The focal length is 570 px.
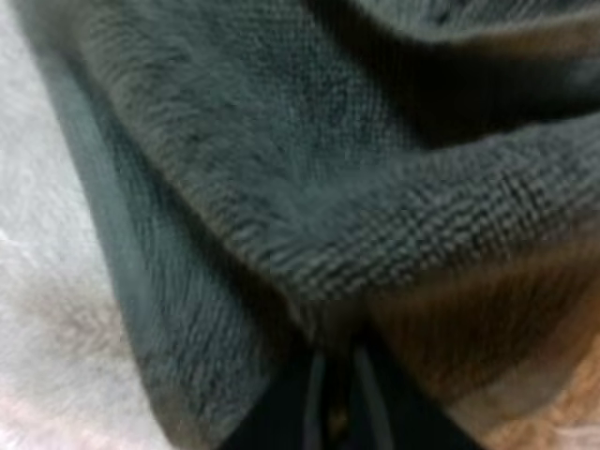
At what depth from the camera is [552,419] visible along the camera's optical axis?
0.569 ft

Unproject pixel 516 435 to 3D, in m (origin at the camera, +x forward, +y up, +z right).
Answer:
(0.174, -0.061, 0.063)

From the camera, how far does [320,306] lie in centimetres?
13.2

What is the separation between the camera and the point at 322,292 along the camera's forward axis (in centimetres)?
13.2

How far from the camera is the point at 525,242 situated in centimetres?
13.6

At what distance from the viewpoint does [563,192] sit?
13.5cm

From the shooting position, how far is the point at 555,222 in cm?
13.6

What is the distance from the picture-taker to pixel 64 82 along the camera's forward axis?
0.174 meters

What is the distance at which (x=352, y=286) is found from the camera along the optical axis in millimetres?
132

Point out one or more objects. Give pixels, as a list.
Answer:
- towel (281, 187)
